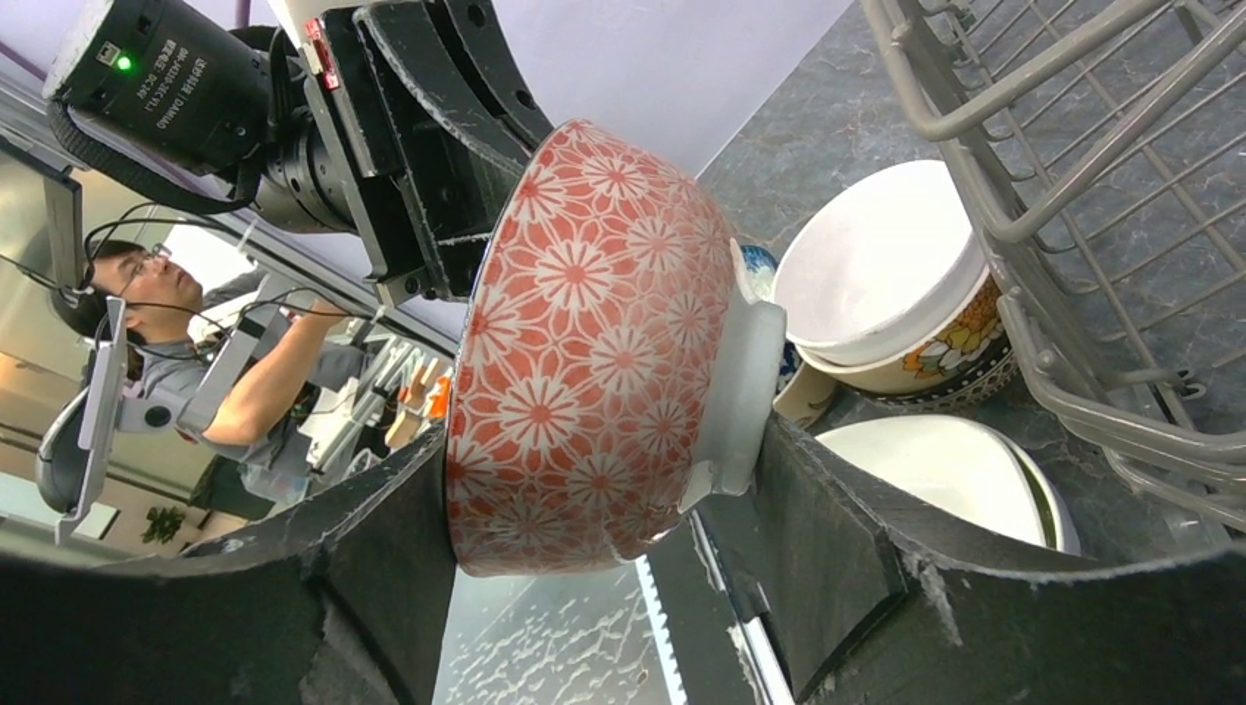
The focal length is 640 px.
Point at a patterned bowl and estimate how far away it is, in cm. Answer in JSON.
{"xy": [603, 432], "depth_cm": 11.4}
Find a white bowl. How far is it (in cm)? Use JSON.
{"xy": [885, 260], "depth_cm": 29.5}
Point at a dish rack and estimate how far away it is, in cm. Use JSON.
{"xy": [1074, 96], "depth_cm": 39.1}
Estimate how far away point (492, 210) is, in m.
0.22
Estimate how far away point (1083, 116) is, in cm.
37.8
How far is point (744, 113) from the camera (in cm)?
76.7
